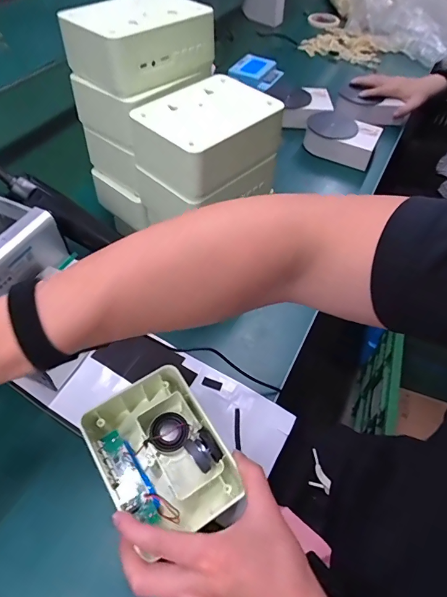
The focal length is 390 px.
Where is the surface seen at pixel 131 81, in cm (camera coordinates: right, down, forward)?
(-9.2, -21.8, 39.0)

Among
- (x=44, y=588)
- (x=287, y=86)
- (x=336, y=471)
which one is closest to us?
(x=44, y=588)

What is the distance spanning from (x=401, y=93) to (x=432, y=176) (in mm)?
215

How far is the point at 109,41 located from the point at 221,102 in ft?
0.397

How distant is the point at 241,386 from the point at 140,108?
0.319 metres

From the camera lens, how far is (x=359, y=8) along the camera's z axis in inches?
43.17

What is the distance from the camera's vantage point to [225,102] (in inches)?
16.42

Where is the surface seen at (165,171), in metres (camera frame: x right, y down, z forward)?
(-0.060, -0.131, 0.401)

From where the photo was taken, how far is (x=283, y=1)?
112.4 cm

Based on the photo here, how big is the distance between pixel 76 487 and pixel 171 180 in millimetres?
325

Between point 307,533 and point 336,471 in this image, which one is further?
point 336,471

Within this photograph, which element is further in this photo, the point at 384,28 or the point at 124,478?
the point at 384,28

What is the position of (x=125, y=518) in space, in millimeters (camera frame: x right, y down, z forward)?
(-78, 175, 308)

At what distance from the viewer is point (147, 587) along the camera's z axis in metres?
0.285

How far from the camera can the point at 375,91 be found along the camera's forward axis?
799mm

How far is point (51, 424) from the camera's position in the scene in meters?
0.408

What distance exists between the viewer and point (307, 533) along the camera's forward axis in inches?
16.70

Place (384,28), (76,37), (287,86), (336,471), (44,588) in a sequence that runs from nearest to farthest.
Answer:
(44,588)
(76,37)
(336,471)
(287,86)
(384,28)

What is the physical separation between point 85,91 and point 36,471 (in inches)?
15.79

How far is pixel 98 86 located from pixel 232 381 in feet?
1.161

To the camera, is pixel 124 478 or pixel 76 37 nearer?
pixel 124 478

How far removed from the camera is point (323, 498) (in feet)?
1.547

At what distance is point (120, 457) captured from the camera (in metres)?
0.361
